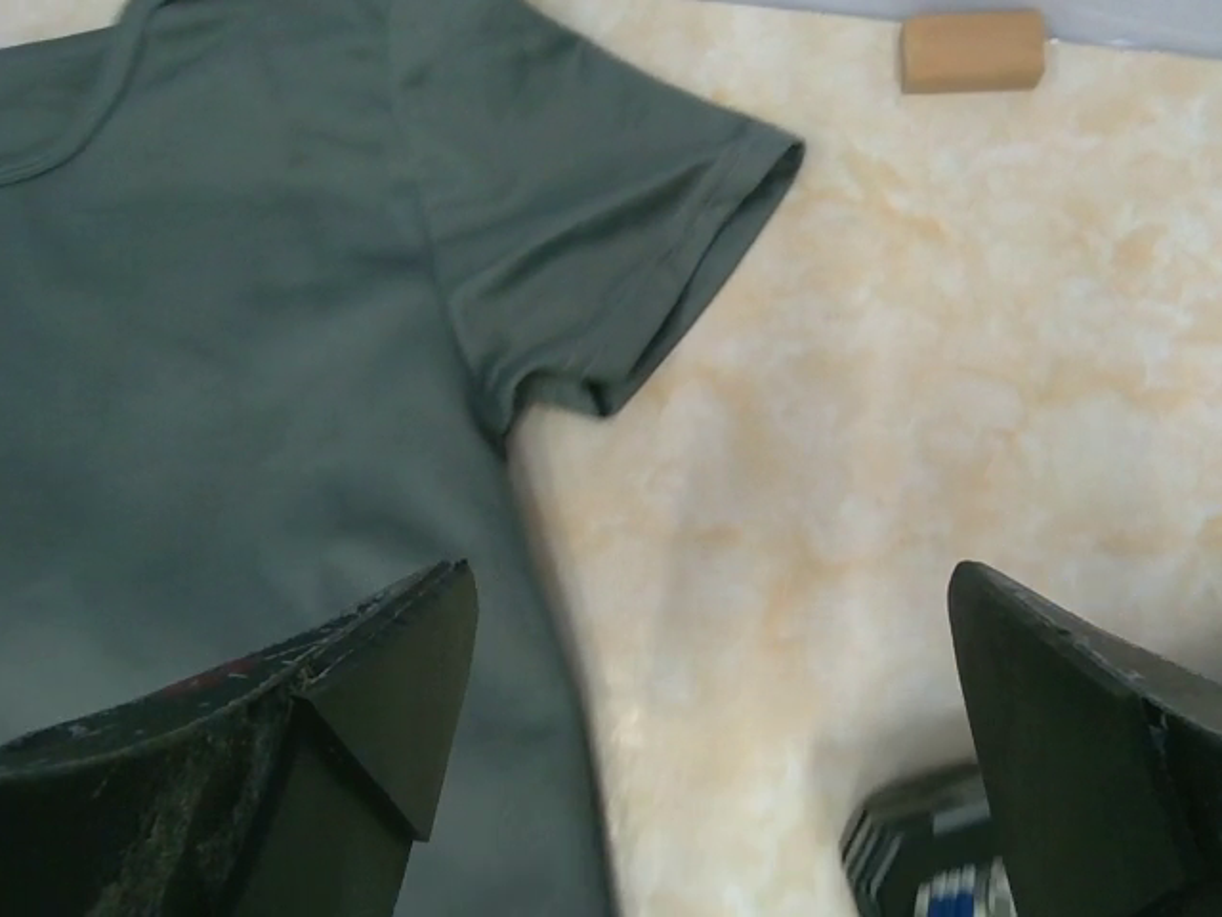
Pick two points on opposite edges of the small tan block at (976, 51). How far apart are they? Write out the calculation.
True span ≈ 5.2 cm
Opposite edges: (899, 55), (1044, 49)
Span in the image = √((1044 - 899)² + (55 - 49)²) = 145 px
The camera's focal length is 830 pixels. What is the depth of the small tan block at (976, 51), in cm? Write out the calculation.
Distance = focal length × true span / span in the image = 830 × 5.2 / 145 = 29.8 cm
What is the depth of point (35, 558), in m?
0.30
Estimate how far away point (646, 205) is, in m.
0.30
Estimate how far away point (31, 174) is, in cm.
32.4
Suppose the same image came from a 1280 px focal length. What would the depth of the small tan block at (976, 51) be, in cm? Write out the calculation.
Distance = focal length × true span / span in the image = 1280 × 5.2 / 145 = 45.9 cm
